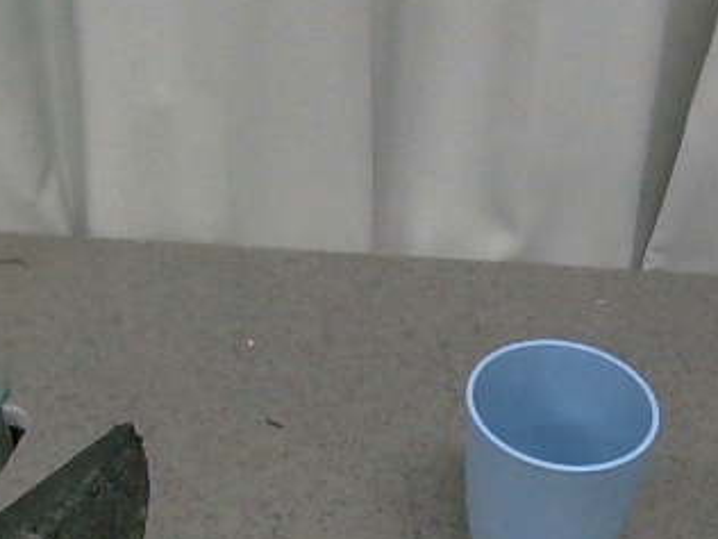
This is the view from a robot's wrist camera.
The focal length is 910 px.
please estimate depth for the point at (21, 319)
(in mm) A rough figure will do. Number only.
595
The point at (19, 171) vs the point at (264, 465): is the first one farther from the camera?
Yes.
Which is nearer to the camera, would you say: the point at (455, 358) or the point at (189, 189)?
point at (455, 358)
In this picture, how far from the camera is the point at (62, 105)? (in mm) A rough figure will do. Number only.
645
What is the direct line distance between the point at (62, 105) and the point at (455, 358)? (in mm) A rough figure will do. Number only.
323
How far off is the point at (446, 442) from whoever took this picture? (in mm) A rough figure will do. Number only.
496
